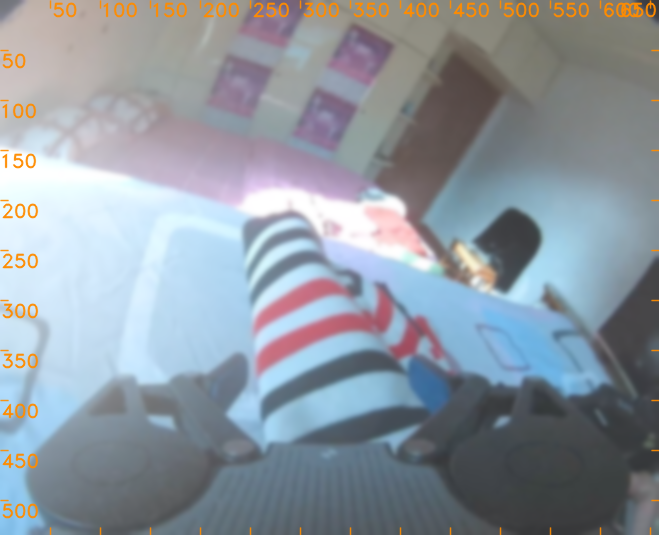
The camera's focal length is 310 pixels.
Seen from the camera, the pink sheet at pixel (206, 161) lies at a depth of 1.3m.
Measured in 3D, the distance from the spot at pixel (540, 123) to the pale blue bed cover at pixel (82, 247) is 3.5m.
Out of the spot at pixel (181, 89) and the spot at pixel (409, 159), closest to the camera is the spot at pixel (181, 89).
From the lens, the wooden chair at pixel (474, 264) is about 2.4m away.
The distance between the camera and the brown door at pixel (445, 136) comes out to 2.9m.
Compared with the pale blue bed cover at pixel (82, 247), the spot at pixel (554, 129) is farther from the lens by 1.8m.
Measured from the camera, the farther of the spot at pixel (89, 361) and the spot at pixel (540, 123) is the spot at pixel (540, 123).
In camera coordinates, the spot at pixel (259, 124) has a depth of 2.2m.
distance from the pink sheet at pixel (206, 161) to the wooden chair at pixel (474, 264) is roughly 2.1m
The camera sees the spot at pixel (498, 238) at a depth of 2.5m.
